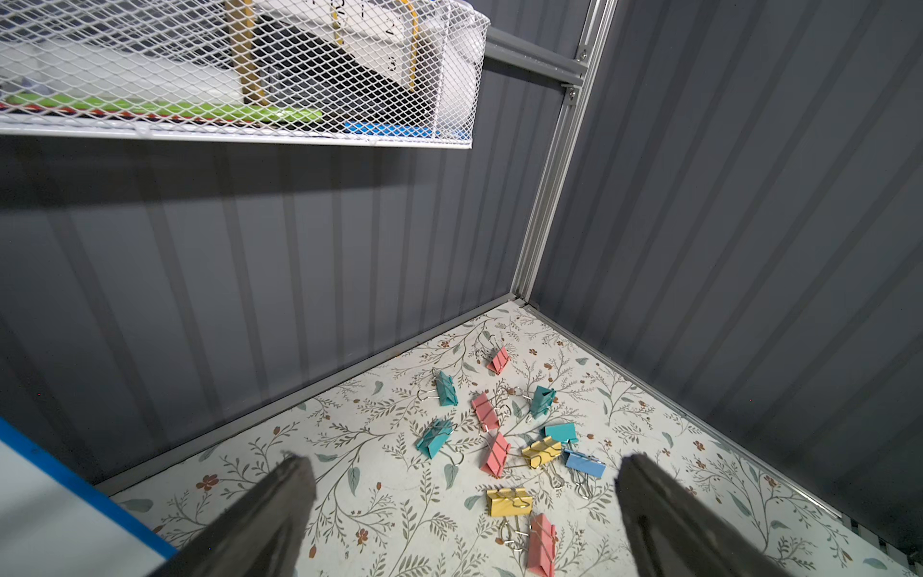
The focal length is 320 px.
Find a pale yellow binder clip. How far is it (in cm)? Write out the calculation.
Location: (507, 501)
Opposite edges: (488, 503), (532, 500)
Span in the image = √((532 - 488)² + (503 - 500)²) = 44 px
Actual span ≈ 5.5 cm
Depth = focal length × actual span / span in the image = 320 × 5.5 / 44 = 40.0 cm
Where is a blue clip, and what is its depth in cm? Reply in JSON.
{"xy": [443, 381], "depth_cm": 50.9}
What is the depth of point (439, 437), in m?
0.43
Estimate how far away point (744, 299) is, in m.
0.53
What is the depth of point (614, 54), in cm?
58.5
